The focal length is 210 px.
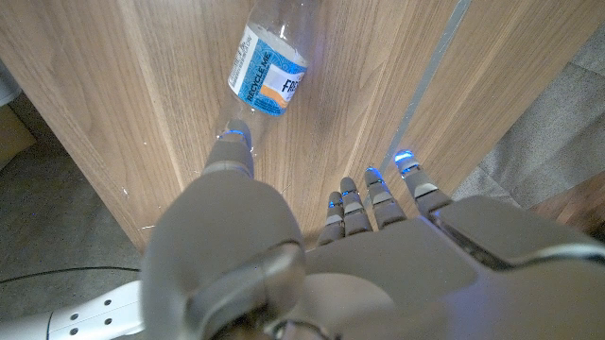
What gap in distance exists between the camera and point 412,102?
12.90 inches

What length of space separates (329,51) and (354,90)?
6.3cm

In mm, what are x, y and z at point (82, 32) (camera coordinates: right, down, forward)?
(-199, -123, 189)

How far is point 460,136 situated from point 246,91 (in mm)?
419

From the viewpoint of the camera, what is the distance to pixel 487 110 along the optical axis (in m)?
0.38

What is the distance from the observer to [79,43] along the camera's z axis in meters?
0.19

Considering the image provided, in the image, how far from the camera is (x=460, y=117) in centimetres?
37.5

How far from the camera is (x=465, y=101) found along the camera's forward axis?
352mm

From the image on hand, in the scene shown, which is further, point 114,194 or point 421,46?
point 114,194

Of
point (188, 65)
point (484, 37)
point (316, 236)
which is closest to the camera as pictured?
point (188, 65)

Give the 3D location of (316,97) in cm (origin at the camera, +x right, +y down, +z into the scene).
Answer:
(1.7, -10.3, 28.4)

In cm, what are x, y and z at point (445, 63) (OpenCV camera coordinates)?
(20.2, -15.2, 29.7)

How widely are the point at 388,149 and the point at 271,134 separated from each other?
0.22 meters

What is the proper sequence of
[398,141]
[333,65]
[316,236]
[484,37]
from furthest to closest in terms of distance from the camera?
[316,236] > [398,141] > [484,37] > [333,65]

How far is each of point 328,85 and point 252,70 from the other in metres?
0.12

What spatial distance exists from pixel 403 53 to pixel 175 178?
357 mm

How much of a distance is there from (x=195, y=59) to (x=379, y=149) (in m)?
0.30

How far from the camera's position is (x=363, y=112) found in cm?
31.9

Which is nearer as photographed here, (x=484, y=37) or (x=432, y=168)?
(x=484, y=37)

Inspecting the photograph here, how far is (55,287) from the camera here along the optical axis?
0.73 metres

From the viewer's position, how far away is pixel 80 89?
216 millimetres

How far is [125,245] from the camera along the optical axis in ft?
2.88

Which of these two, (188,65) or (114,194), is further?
(114,194)
